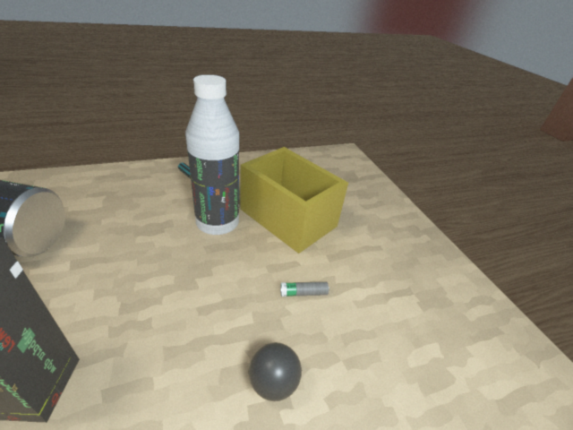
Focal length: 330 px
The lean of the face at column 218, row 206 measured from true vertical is 0 deg.
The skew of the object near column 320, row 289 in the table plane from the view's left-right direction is 6 deg.
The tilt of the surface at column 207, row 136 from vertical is 23 deg.
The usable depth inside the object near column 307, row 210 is 6.4 cm.
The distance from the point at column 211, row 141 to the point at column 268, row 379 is 22.2 cm.
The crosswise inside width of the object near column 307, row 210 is 6.2 cm.
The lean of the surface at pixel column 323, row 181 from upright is 0 deg.
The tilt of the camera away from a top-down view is 51 deg.
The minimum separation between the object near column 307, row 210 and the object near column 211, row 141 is 0.9 cm.
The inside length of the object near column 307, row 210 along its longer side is 9.5 cm.
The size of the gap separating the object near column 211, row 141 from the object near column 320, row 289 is 10.6 cm.
